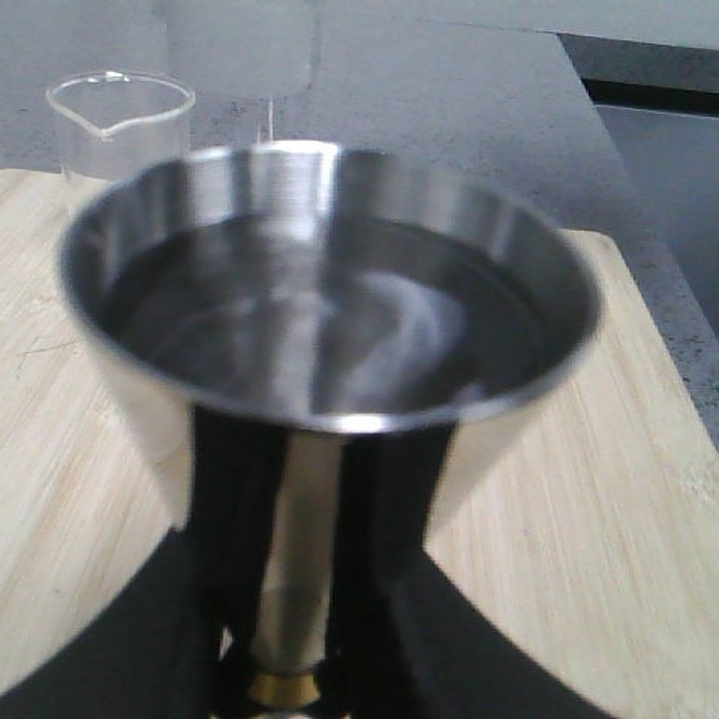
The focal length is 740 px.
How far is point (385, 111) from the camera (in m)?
0.492
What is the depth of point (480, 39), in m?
0.657
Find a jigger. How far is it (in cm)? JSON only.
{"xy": [327, 328], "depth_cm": 10.7}
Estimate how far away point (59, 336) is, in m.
0.240
